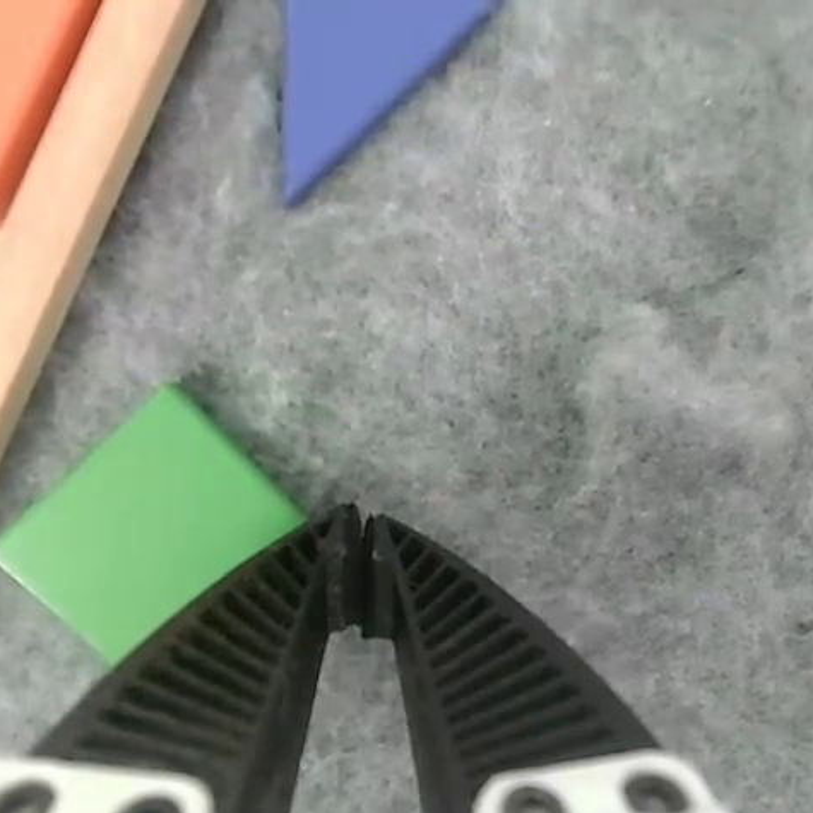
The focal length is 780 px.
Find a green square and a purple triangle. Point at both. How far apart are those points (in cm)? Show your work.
Green square: pixel (141, 541), depth ≈ 11.2 cm
Purple triangle: pixel (363, 60), depth ≈ 11.6 cm
Difference across the image ≈ 7.8 cm
Depth difference = 11.6 - 11.2 = 0.4 cm
Straight-line distance = √(difference across the image² + depth difference²) = √(7.8² + 0.4²) = 7.8 cm
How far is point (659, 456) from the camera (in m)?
0.132
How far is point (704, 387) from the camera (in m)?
0.132
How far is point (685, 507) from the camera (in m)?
0.133
